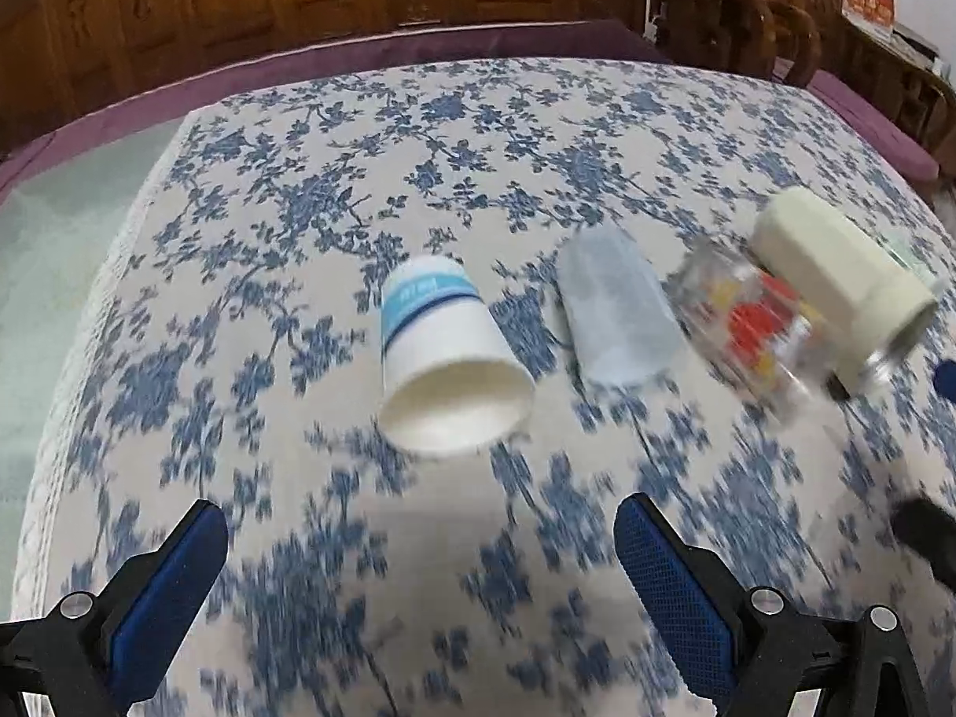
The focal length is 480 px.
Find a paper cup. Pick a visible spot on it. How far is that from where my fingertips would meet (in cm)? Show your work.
Where the fingertips would meet: at (421, 490), depth ≈ 13.1 cm
Paper cup: at (451, 364), depth ≈ 19.7 cm
Ahead = object depth - fingertip depth = 19.7 - 13.1 = 6.6 cm
Right of the fingertips ≈ 1.2 cm
Down from the fingertips ≈ -3.5 cm
Total distance = √(ahead² + right² + down²) = √(6.6² + 1.2² + (-3.5)²) = 7.6 cm
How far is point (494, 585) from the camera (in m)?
0.199
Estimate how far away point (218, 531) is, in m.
0.107
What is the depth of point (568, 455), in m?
0.231
